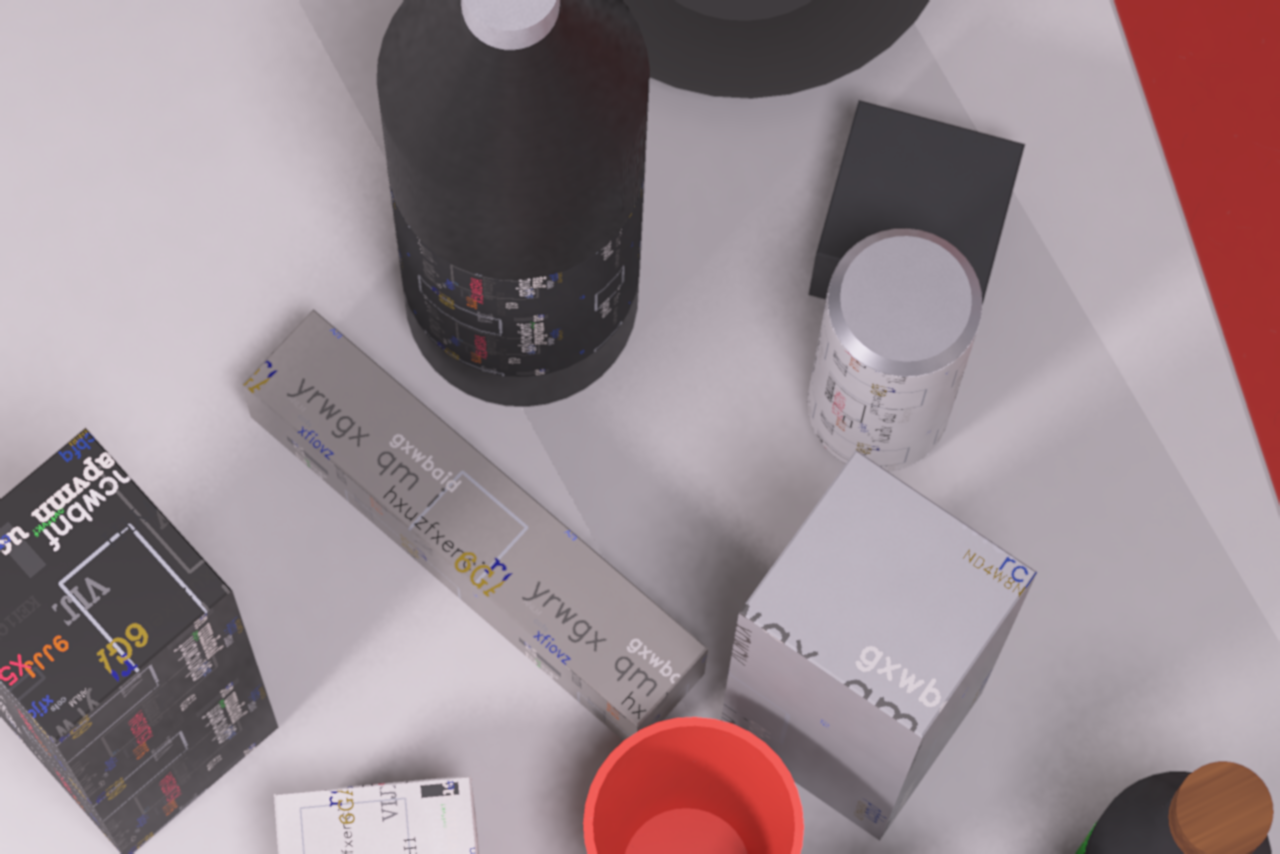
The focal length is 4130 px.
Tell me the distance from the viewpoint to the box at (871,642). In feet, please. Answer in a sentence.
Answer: The depth of the box at (871,642) is 4.3 feet.
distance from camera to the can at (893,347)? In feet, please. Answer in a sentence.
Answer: From the viewpoint of this photo, the can at (893,347) is 4.6 feet away.
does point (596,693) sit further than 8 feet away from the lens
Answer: No.
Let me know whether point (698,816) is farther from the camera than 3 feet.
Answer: Yes.
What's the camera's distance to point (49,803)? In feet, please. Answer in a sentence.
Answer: The depth of point (49,803) is 4.9 feet.
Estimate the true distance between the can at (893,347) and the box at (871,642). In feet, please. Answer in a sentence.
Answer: The direct distance between the can at (893,347) and the box at (871,642) works out to 0.4 feet.
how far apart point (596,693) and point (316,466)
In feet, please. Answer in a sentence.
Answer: The actual distance between point (596,693) and point (316,466) is close to 0.5 feet.
